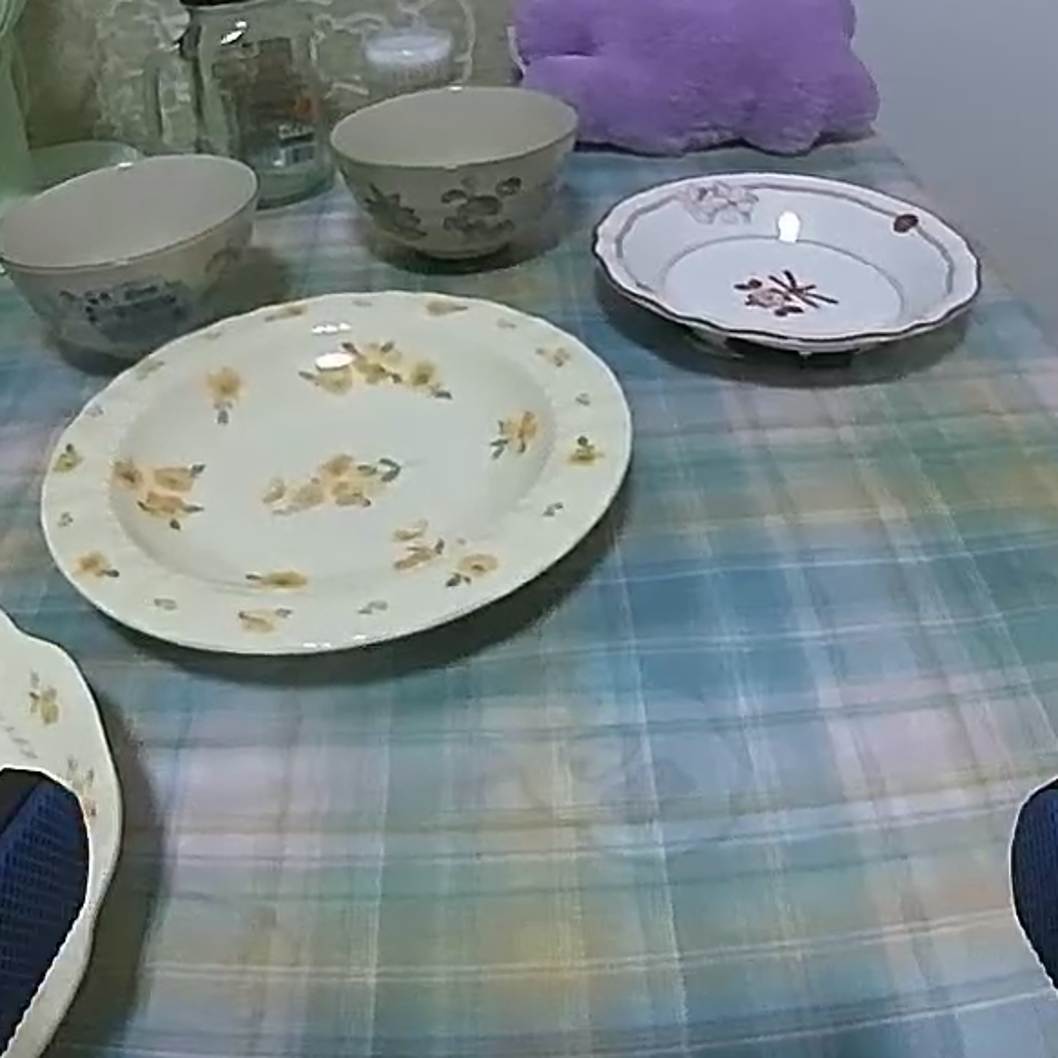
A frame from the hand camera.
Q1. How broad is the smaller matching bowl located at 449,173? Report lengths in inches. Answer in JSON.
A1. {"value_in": 3.9}

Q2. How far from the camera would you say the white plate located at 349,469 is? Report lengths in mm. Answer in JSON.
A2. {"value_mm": 406}

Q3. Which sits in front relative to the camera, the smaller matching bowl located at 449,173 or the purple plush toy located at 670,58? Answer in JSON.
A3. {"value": "smaller matching bowl"}

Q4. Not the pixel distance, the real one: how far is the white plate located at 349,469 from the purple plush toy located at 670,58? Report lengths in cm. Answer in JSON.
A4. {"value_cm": 36.8}

